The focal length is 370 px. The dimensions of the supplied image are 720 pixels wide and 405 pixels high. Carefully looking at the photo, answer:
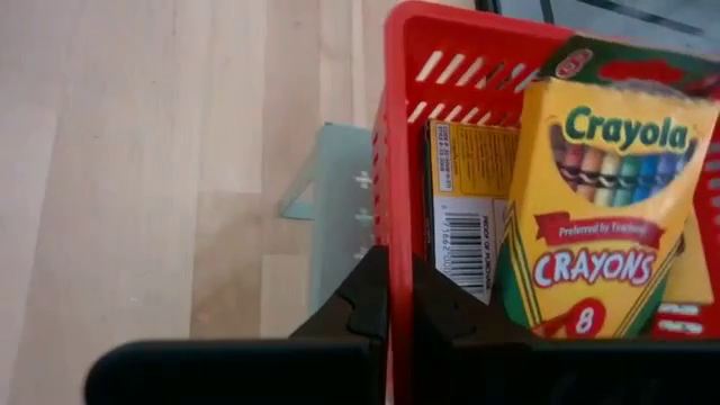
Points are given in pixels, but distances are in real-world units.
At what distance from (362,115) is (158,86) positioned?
16.8 centimetres

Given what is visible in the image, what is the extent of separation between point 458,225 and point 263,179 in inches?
7.58

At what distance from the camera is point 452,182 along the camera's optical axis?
14.0cm

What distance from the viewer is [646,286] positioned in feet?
0.405

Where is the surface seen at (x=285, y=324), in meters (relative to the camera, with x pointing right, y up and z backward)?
(-0.055, -0.091, -0.270)

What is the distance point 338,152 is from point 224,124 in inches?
6.81

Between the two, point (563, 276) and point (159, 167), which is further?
point (159, 167)

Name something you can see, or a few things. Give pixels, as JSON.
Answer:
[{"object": "red basket", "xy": [451, 68]}, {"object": "yellow barcoded carton", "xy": [467, 208]}]

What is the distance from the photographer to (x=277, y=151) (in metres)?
0.300

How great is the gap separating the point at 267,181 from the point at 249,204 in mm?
23

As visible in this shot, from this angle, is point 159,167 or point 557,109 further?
point 159,167

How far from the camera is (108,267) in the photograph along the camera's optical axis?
0.784 feet

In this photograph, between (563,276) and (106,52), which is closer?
(563,276)

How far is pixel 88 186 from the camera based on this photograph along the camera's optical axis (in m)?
0.246

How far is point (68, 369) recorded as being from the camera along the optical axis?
21.9cm

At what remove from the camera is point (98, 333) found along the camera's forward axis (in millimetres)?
229

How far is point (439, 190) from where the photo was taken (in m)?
0.138

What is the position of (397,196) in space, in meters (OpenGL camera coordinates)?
(0.009, 0.001, -0.090)
